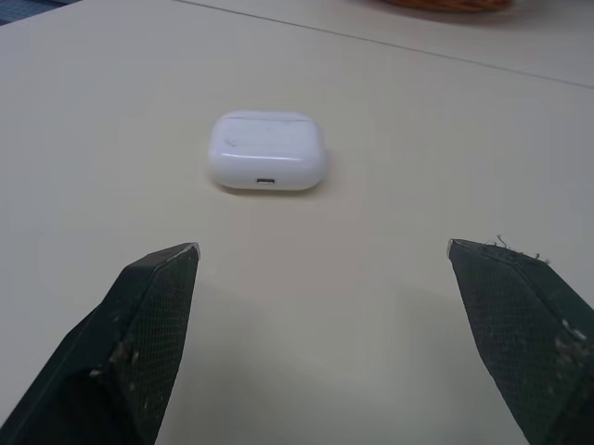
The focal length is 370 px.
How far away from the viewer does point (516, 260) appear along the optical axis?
0.08 m

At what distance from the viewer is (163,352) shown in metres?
0.07

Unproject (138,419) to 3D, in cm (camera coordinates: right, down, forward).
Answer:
(-2.7, 3.3, 6.2)

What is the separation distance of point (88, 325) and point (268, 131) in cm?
10.9

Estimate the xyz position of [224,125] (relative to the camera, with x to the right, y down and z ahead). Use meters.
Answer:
(-0.031, -0.042, 0.153)

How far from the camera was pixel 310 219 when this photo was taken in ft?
0.47

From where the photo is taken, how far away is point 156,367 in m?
0.07

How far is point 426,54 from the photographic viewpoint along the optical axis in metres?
0.28

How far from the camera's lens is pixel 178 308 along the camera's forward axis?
0.08 m

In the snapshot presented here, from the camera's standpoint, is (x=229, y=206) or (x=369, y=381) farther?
(x=229, y=206)

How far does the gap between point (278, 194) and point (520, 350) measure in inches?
4.11

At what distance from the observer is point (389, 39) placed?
0.29 m

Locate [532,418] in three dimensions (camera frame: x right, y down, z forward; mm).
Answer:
(42, 35, 65)

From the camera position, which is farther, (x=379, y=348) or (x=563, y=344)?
(x=379, y=348)

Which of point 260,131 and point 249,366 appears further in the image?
point 260,131

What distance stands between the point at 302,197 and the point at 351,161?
1.44 inches

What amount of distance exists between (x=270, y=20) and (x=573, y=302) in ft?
1.03

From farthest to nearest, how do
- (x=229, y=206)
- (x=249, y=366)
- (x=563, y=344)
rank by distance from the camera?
(x=229, y=206) → (x=249, y=366) → (x=563, y=344)

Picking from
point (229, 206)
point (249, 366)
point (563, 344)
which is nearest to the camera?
point (563, 344)

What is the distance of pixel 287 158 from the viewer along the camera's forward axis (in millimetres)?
143

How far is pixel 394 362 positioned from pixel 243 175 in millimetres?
89

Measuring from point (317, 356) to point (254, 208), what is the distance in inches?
2.59

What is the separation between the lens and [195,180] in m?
0.15
